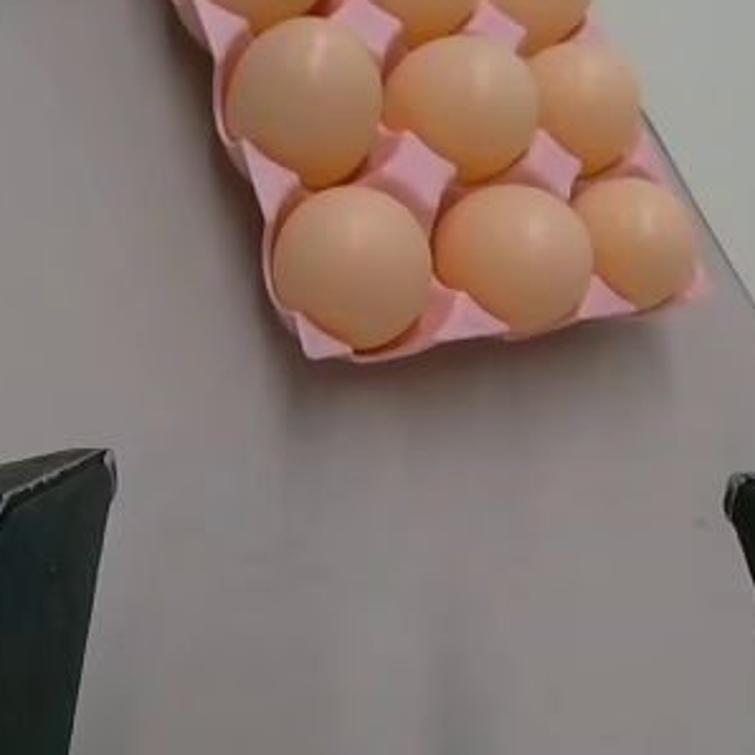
Q1. What's the distance between the egg carton at pixel [399, 165] and the smooth tan egg at pixel [510, 247]?
A. 3.6 centimetres B. 1.6 centimetres C. 7.9 centimetres
A1. A.

Q2. Please work out how wide the smooth tan egg at pixel [510, 247] is.
A. 19.2 centimetres B. 8.8 centimetres C. 4.0 centimetres
A2. C.

